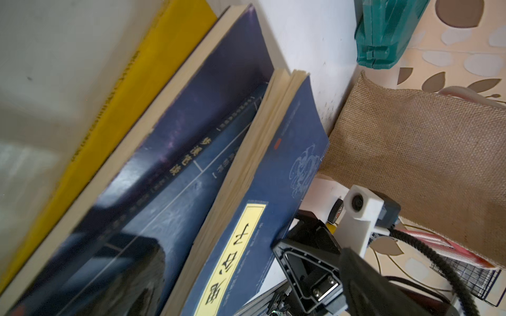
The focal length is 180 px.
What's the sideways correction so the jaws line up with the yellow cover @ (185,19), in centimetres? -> Probably 3.3 cm left.
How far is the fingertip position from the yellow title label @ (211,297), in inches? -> The gap is 2.3 in.
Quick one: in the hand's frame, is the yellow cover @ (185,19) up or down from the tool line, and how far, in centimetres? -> In the gripper frame, the vertical correction needed to align with the yellow cover @ (185,19) is 10.6 cm up.
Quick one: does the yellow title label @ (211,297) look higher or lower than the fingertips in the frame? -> In the frame, the yellow title label @ (211,297) appears lower than the fingertips.
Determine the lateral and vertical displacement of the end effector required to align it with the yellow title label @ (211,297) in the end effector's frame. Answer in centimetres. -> The gripper should go 2.8 cm left and 4.9 cm down.
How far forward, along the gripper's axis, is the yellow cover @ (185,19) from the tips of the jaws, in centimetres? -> 4.3 cm from the fingertips.
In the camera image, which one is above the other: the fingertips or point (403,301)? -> The fingertips appear above point (403,301) in the camera image.
